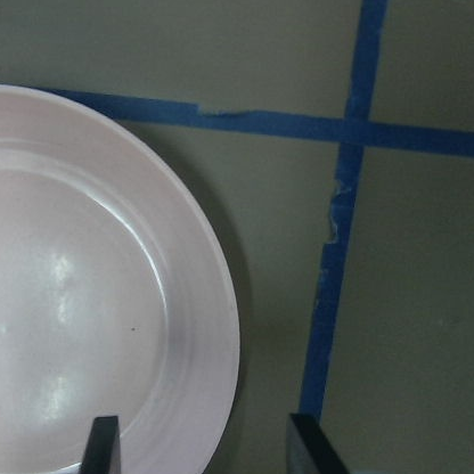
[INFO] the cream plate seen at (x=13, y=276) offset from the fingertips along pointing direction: 7.7 centimetres
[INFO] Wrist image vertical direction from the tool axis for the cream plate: Up
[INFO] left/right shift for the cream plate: 7.8 centimetres to the left
